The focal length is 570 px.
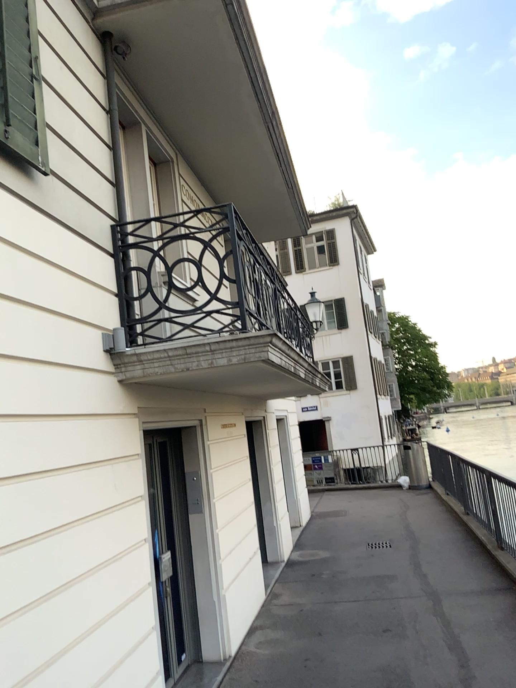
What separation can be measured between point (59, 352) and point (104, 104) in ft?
6.87

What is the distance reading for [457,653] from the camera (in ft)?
15.5

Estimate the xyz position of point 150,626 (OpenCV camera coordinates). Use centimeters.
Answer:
(-70, 183, 370)

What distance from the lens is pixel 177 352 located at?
361 centimetres

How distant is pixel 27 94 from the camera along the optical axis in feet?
9.12

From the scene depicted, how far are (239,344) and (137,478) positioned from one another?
1.14 metres

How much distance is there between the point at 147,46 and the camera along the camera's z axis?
14.8 ft

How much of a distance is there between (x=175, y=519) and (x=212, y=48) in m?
3.88

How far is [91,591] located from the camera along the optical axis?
9.77 feet

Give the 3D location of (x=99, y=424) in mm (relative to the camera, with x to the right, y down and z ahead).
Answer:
(-934, 483, 3355)

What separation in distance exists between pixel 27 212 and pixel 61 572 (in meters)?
1.77

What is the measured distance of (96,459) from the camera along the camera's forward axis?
3246mm

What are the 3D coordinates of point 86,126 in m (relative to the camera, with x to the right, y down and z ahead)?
(-1.13, -1.41, 3.74)

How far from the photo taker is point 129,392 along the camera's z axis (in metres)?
3.91

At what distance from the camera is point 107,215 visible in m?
3.98

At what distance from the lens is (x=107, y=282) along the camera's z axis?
377 cm
